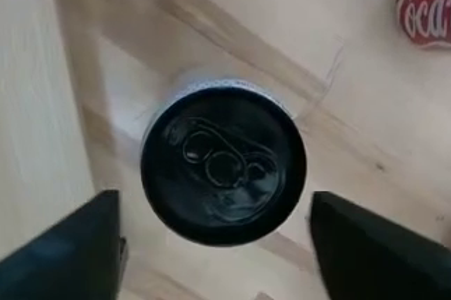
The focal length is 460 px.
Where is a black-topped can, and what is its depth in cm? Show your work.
Location: (221, 163)
Endpoints: (142, 175), (305, 152)
Apparent span = √((305 - 142)² + (175 - 152)²) = 165 px
True span ≈ 5.4 cm
Depth = focal length × true span / apparent span = 460 × 5.4 / 165 = 15.1 cm
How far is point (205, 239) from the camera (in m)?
0.15
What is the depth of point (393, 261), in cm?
7.2
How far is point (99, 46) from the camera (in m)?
0.29
